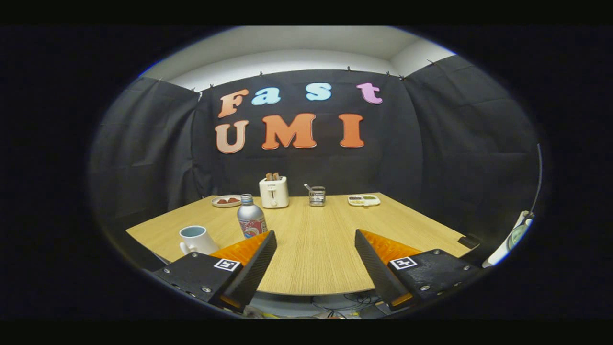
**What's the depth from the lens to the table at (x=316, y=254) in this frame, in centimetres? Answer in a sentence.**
From the viewpoint of this photo, the table at (x=316, y=254) is 37.8 cm away.

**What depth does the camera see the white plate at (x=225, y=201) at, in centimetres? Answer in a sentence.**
The depth at the white plate at (x=225, y=201) is 78.2 cm.

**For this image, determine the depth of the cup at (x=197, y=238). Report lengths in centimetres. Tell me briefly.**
The depth at the cup at (x=197, y=238) is 26.8 cm.

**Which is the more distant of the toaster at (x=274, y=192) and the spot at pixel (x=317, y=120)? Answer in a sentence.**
Of the toaster at (x=274, y=192) and the spot at pixel (x=317, y=120), the camera is farther from the spot at pixel (x=317, y=120).

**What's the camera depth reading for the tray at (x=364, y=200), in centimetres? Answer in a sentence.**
Seen from the camera, the tray at (x=364, y=200) lies at a depth of 77.1 cm.

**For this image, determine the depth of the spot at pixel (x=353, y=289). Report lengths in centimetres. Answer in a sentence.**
Measured from the camera, the spot at pixel (x=353, y=289) is 22.7 cm away.

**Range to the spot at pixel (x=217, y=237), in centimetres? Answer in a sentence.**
The camera sees the spot at pixel (x=217, y=237) at a depth of 42.0 cm.

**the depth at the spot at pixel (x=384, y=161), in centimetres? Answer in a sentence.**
The camera is separated from the spot at pixel (x=384, y=161) by 95.5 cm.

